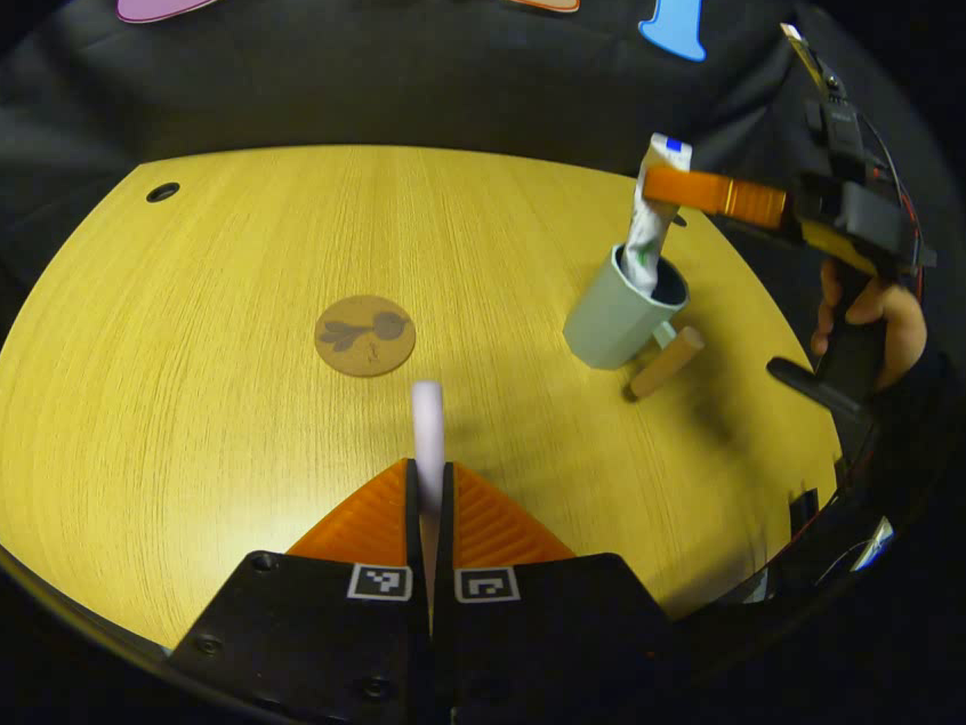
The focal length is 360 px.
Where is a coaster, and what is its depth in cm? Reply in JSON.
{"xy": [367, 327], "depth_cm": 28.6}
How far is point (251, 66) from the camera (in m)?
0.37
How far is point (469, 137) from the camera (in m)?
0.58
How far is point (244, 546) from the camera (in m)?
0.16
